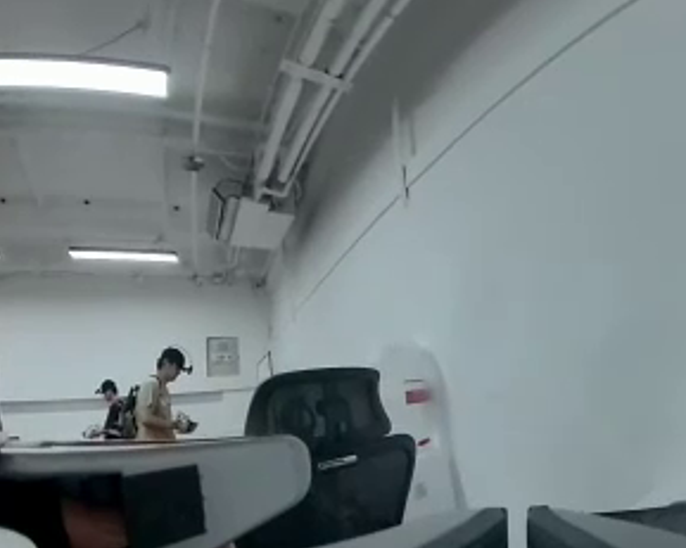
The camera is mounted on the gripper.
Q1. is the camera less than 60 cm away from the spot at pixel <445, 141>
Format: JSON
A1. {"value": false}

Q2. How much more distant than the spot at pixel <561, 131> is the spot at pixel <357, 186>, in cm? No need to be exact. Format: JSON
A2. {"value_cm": 152}

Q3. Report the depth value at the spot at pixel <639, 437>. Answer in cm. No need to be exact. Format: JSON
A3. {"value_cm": 55}

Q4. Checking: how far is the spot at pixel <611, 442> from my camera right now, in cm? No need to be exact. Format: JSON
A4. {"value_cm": 63}

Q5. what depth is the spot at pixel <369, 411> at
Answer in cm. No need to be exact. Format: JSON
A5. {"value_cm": 79}

